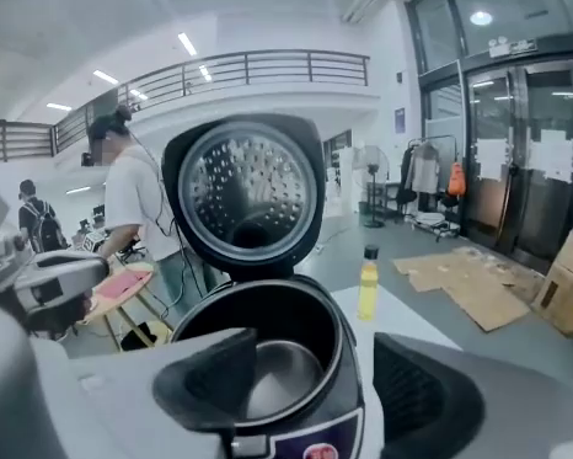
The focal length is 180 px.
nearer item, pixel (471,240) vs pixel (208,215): pixel (208,215)
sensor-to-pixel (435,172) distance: 2.31 metres
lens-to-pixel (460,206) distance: 2.11 metres
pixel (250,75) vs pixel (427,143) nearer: pixel (427,143)
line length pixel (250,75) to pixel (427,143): 3.48 metres
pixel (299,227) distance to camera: 0.33 metres
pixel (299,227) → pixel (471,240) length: 3.22 metres
